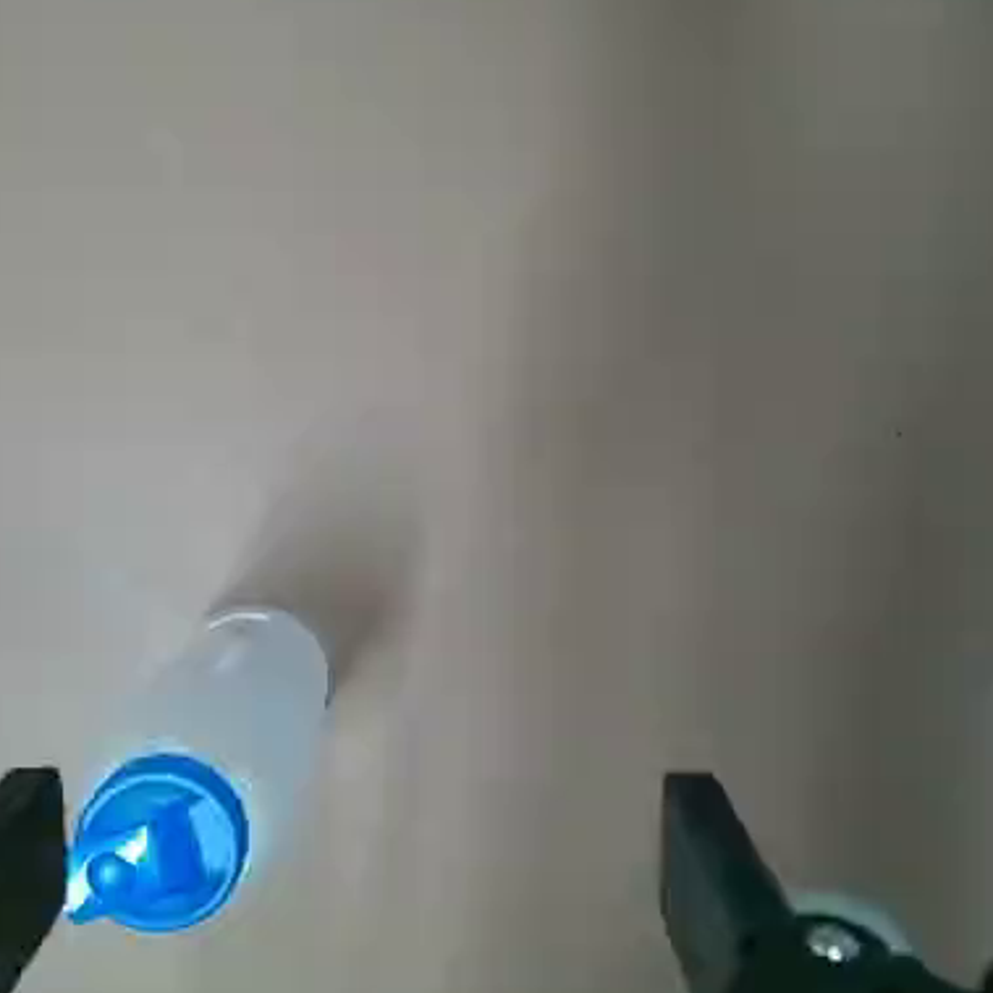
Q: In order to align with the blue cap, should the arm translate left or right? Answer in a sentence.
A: It's left for the blue cap.
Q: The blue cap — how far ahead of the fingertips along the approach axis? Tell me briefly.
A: 19.3 cm along the approach axis.
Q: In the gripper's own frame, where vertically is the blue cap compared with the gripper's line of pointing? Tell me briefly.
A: 11.6 cm down in the tool frame.
